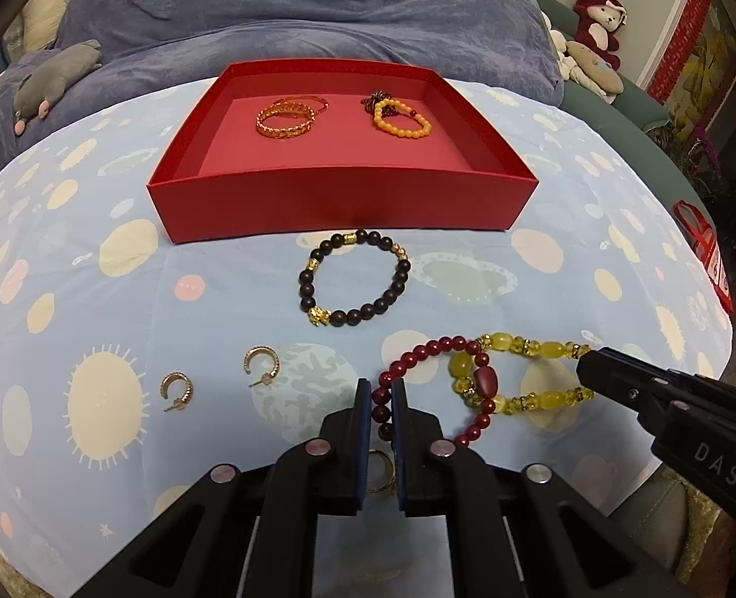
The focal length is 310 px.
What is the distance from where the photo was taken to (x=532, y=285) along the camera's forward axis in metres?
0.195

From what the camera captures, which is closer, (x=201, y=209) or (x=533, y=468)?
(x=533, y=468)

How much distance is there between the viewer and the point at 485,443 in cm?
13.6

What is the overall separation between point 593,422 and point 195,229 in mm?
274

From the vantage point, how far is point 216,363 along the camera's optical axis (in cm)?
14.0

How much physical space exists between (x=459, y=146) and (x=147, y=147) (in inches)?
12.54

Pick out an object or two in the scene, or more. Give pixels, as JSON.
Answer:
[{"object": "blue blanket", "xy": [304, 23]}, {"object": "gold ring", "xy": [380, 475]}, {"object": "dark red bead bracelet", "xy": [421, 361]}, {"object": "orange bead bracelet", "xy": [403, 121]}, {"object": "grey plush toy", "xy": [56, 79]}, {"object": "yellow bead bracelet", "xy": [526, 376]}]

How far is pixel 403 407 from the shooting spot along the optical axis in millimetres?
100

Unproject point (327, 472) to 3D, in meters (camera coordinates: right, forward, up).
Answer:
(-0.011, 0.075, -0.047)

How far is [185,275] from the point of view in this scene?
16.3 cm

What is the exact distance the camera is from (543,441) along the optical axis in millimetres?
138

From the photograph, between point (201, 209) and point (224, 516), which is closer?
point (224, 516)

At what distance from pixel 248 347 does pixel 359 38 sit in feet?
3.122

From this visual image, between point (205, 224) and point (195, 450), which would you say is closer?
point (195, 450)

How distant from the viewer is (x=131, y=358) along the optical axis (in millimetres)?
132

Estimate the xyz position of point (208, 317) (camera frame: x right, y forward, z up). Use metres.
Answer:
(-0.086, 0.152, -0.010)

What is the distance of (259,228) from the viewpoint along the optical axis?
0.587ft

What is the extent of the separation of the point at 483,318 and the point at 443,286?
0.031 meters
